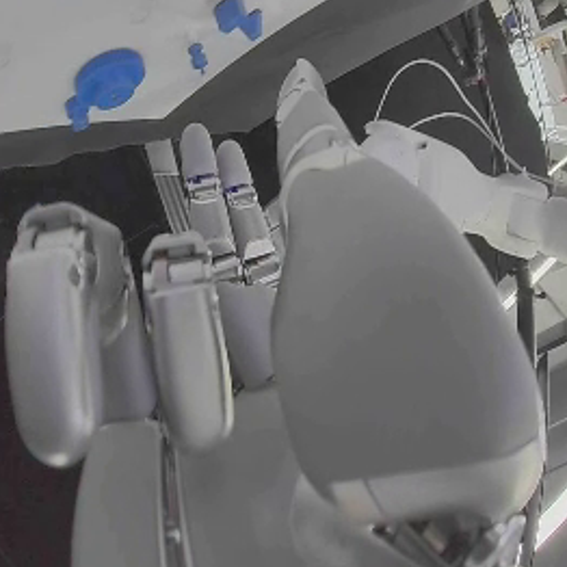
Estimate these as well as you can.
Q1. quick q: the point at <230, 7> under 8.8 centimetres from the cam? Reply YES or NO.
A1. NO

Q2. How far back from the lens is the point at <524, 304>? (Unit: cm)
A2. 55.4

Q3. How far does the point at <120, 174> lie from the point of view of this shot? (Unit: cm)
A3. 79.0

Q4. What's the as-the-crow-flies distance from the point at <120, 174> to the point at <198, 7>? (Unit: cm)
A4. 75.5

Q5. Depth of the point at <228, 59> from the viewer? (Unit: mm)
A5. 297

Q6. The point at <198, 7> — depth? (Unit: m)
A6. 0.175

